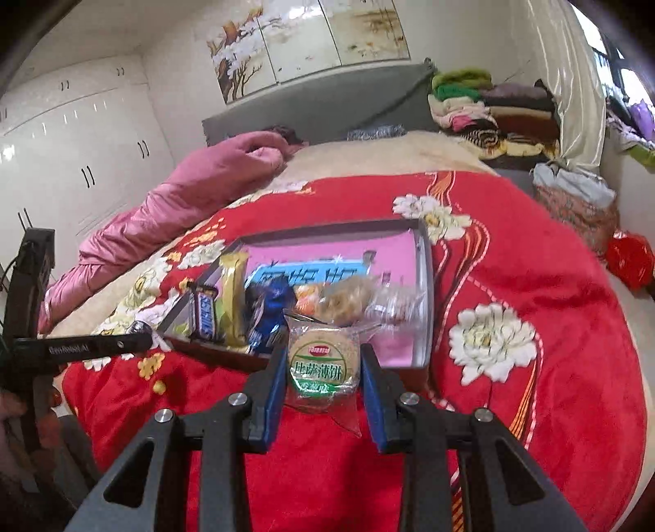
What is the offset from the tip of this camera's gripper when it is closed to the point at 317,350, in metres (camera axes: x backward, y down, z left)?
(0.020, -0.008, 0.005)

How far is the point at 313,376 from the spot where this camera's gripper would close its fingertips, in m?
0.027

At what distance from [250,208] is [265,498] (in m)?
0.609

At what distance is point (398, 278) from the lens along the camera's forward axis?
0.267 meters

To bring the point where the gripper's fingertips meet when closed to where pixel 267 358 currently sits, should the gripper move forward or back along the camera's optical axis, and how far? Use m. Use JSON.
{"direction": "forward", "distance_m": 0.062}

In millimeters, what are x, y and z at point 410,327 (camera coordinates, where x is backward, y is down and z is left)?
(-186, 33, -67)

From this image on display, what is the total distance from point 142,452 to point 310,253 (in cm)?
33.0

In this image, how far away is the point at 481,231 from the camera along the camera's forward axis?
29.0 cm

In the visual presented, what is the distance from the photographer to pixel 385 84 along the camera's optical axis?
146.7cm

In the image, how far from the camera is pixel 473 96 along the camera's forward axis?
1056 mm

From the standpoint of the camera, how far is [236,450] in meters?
0.054

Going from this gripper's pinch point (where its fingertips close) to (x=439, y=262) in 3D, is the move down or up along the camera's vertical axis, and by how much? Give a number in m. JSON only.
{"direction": "up", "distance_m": 0.064}

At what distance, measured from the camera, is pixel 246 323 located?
0.251m

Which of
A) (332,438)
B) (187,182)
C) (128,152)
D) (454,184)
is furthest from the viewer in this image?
(128,152)

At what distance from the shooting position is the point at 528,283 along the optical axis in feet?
0.682

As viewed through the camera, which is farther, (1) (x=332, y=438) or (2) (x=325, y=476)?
(1) (x=332, y=438)

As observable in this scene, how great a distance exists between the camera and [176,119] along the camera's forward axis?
2.026 meters

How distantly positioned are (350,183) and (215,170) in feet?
1.623

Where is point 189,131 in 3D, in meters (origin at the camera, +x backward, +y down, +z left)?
(-2.106, -1.728, 1.505)

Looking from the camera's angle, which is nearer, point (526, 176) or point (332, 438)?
point (332, 438)

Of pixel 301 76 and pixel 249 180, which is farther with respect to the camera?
pixel 301 76

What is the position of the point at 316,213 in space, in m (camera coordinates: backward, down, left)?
(-0.493, -0.148, 0.017)

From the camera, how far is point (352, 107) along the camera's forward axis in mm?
1629

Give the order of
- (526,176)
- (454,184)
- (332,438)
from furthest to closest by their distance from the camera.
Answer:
1. (526,176)
2. (454,184)
3. (332,438)

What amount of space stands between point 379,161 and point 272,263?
0.666 m

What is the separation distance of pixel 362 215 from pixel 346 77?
6.323ft

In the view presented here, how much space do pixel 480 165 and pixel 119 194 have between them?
2837 mm
